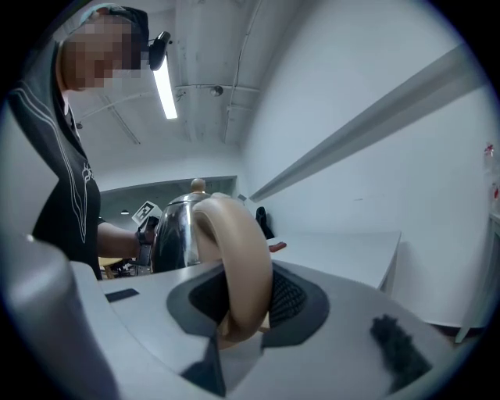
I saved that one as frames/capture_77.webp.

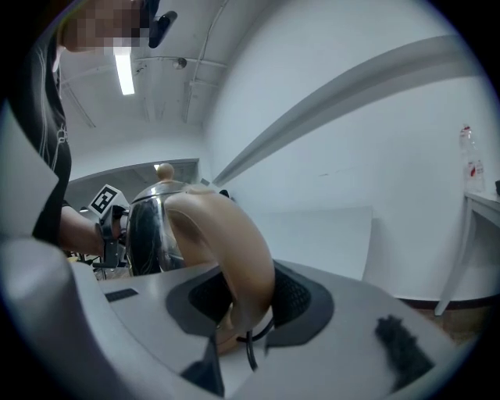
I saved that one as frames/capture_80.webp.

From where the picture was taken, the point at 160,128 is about 205.3 cm away.
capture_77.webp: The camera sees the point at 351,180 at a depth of 72.7 cm.
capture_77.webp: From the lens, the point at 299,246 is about 74.2 cm away.
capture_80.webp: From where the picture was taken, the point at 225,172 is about 199.6 cm away.
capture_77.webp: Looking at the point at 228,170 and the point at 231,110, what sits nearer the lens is the point at 231,110.
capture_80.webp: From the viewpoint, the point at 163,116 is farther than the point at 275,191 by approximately 90.0 cm.
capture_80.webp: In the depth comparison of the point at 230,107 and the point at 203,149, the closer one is the point at 230,107.
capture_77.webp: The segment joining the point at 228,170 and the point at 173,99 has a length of 186.3 cm.
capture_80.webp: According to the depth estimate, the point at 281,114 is 74.3 cm from the camera.
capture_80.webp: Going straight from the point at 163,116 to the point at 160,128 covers 38.0 cm.
